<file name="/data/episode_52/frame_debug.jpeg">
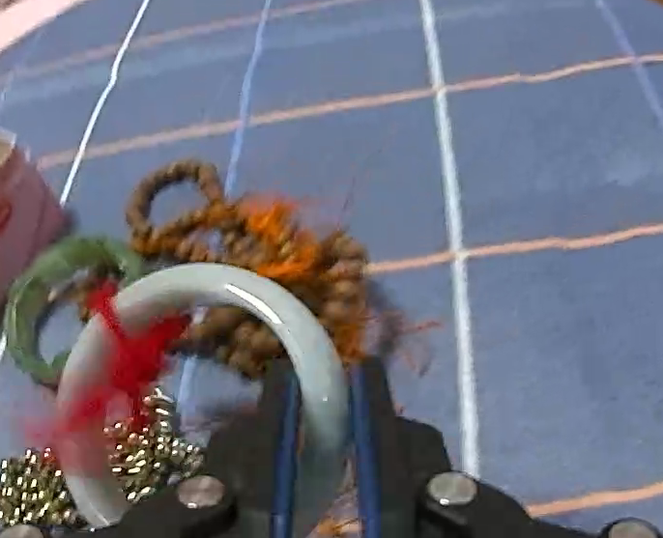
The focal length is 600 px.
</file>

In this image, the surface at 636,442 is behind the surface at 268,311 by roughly two centimetres.
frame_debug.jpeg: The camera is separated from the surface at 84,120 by thirty centimetres.
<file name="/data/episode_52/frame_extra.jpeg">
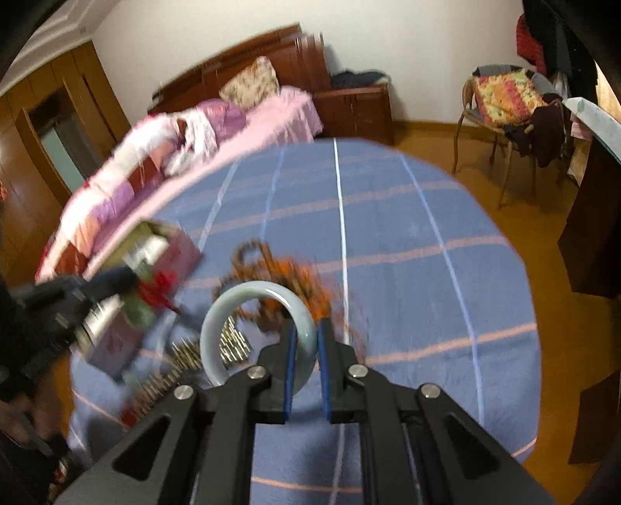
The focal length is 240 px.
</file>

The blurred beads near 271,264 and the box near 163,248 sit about twelve centimetres from each other.
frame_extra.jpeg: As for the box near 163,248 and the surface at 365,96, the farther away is the surface at 365,96.
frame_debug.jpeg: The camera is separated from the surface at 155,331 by fourteen centimetres.
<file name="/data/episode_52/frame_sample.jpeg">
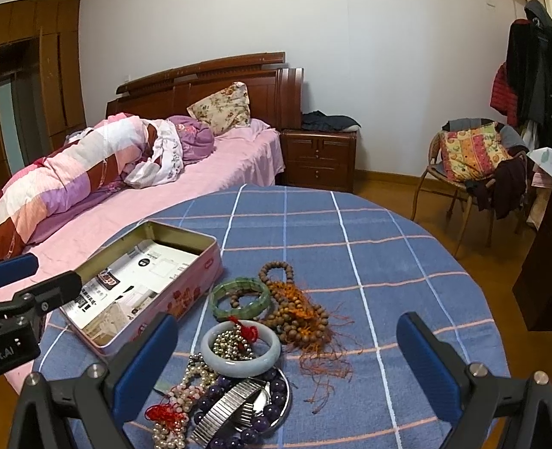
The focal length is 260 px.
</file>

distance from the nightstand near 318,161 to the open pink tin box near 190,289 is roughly one hundred sixty-five centimetres
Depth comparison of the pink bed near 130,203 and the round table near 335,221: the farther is the pink bed.
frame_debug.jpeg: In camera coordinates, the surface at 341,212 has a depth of twenty-two centimetres.
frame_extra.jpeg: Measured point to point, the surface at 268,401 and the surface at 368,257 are sixteen centimetres apart.
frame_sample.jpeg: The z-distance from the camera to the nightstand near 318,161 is one hundred seventy-nine centimetres.
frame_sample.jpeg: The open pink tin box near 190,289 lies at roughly twenty-eight centimetres from the camera.
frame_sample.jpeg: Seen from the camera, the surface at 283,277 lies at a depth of thirty-two centimetres.
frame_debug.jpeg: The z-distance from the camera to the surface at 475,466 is sixteen centimetres.
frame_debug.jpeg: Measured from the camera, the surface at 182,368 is twenty centimetres away.
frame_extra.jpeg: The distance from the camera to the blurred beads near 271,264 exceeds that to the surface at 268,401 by fifteen centimetres.
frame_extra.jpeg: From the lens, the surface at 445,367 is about twelve centimetres away.
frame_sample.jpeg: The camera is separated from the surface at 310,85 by one hundred eighty-eight centimetres.
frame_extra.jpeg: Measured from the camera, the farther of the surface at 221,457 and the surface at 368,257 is the surface at 368,257.
